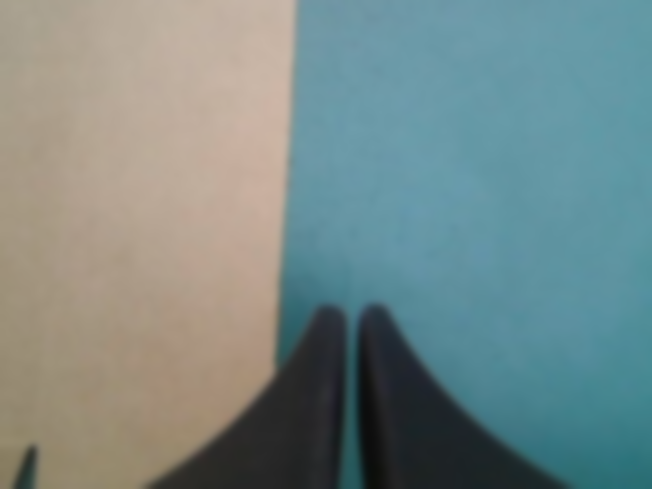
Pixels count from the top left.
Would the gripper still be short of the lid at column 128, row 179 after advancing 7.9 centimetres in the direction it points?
Yep.
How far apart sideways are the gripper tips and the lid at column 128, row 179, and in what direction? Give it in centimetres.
10.4 centimetres left.
